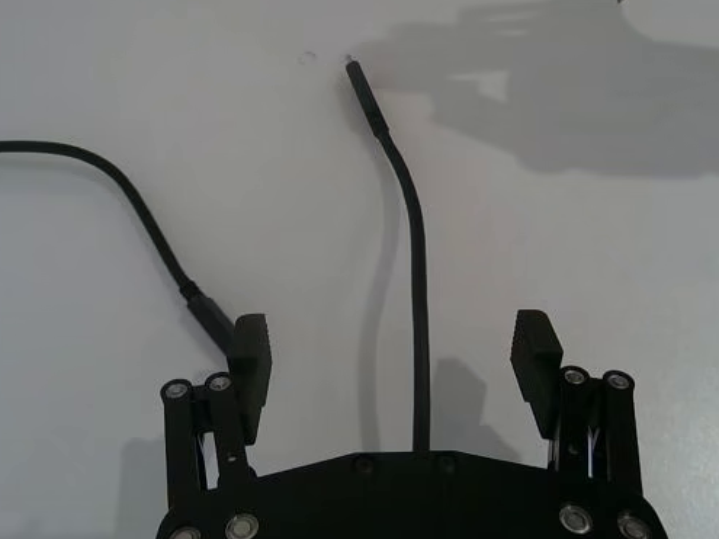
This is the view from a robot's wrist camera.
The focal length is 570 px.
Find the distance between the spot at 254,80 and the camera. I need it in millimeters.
256 mm

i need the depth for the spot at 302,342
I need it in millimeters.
196 mm

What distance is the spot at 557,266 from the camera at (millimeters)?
212 mm

